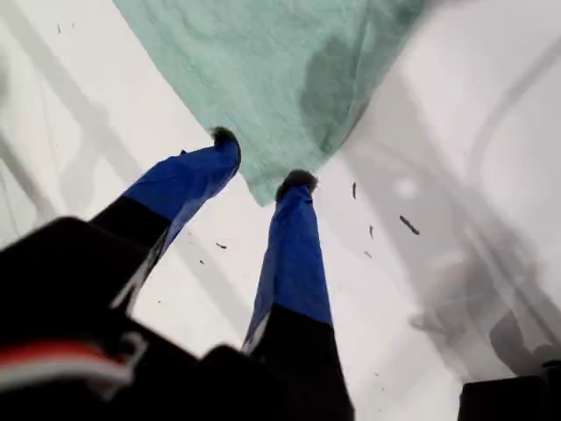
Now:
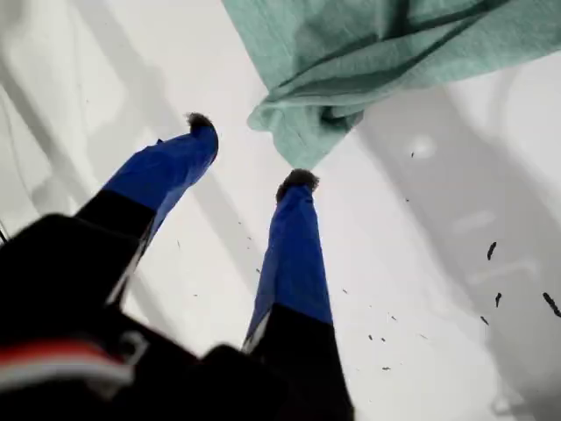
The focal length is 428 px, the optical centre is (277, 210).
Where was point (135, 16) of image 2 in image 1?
[82, 69]
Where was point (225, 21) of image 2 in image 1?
[140, 58]
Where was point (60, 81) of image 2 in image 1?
[36, 133]
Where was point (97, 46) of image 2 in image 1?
[59, 98]
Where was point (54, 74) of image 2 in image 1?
[31, 129]
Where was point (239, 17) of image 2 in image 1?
[148, 52]
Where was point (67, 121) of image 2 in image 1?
[44, 167]
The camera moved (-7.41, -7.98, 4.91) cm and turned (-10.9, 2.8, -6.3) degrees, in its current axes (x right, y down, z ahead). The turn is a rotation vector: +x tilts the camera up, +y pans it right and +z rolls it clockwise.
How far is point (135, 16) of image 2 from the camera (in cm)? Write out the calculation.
In image 1: (82, 69)
Lens distortion: small
With the camera's turn undone = (82, 69) rotated by (10.9, -2.8, 6.3) degrees = (60, -59)
Shift in x = 60 - 135 = -75 px
Pixels from centre = 60 - 277 = -217 px
Depth = (focal length · move right - pixels from centre · move ahead) / shift = (428 · (-7.41) - (-217) · 4.91) / (-75) = (-3171.48 - (-1065.47)) / (-75) = -2106.01 / (-75) = 28.1 cm
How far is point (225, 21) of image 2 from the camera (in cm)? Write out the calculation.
In image 1: (140, 58)
Lens distortion: small
With the camera's turn undone = (140, 58) rotated by (10.9, -2.8, 6.3) degrees = (126, -63)
Shift in x = 126 - 225 = -99 px
Pixels from centre = 126 - 277 = -151 px
Depth = (focal length · move right - pixels from centre · move ahead) / shift = (428 · (-7.41) - (-151) · 4.91) / (-99) = (-3171.48 - (-741.41)) / (-99) = -2430.07 / (-99) = 24.5 cm
